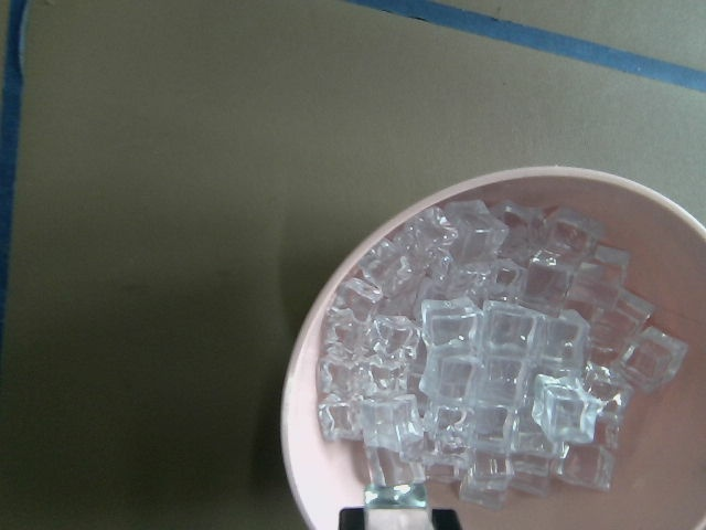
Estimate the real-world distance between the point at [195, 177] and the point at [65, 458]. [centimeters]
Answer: 18 cm
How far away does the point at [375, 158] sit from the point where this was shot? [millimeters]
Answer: 279 mm
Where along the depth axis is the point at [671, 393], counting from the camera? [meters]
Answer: 0.25 m
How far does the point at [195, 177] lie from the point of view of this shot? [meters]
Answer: 0.27 m
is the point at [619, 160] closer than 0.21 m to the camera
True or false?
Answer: false
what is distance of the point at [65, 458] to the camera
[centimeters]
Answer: 30 cm
